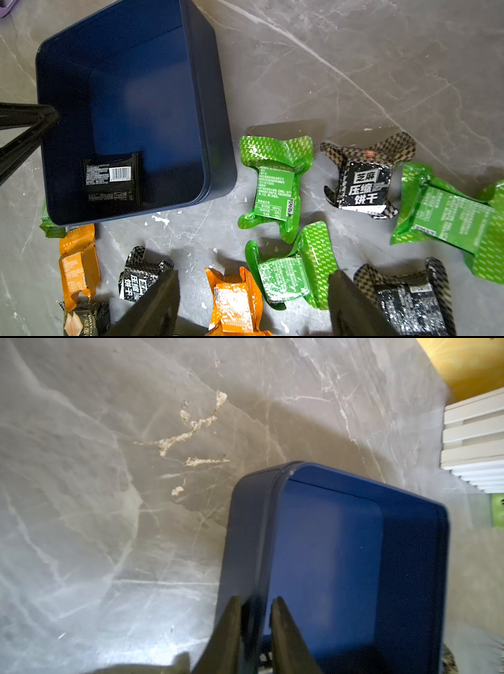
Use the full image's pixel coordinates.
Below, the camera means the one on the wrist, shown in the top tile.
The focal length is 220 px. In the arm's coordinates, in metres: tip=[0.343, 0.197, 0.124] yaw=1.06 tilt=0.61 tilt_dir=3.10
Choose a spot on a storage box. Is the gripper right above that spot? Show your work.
Storage box: at (134, 97)
Going straight down, the gripper lands at: (284, 227)
Gap right in the picture ≈ -0.183 m
Gap up in the picture ≈ 0.131 m
Picture right, in the arm's axes = (cos(yaw), sin(yaw)) = (cos(1.06), sin(1.06)) = (0.489, 0.872)
Picture up, in the arm's axes = (-sin(yaw), cos(yaw)) = (-0.872, 0.489)
Move = gap right * picture right + gap up * picture up = -0.183 * (0.489, 0.872) + 0.131 * (-0.872, 0.489) = (-0.204, -0.096) m
Target = tip + move = (0.343, 0.197) + (-0.204, -0.096) = (0.139, 0.101) m
Distance to move = sqrt((-0.204)^2 + (-0.096)^2) = 0.225 m
Lined up (within 0.02 m)? 0.225 >= 0.02, so no
